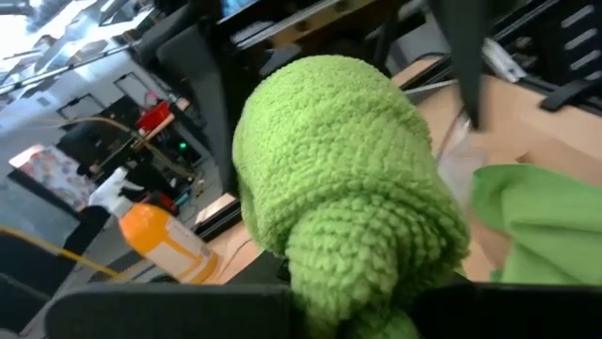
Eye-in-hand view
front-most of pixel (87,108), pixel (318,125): pixel (318,125)
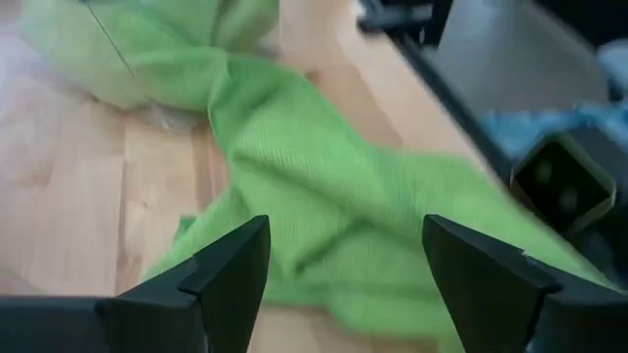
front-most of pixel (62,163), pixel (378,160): pixel (378,160)
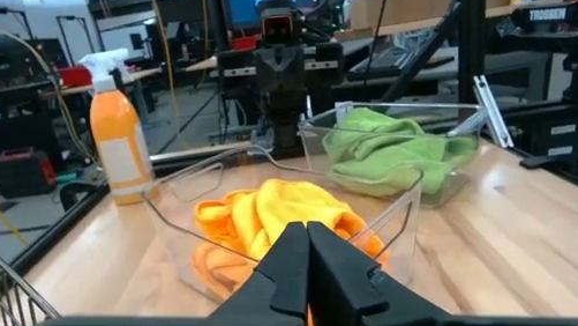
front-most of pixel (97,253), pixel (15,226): pixel (97,253)
